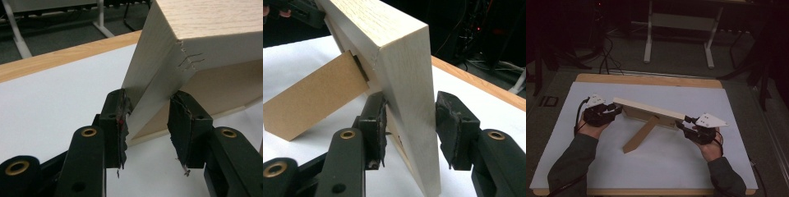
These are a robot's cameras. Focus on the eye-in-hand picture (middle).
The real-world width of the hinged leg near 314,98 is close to 2.0 inches.
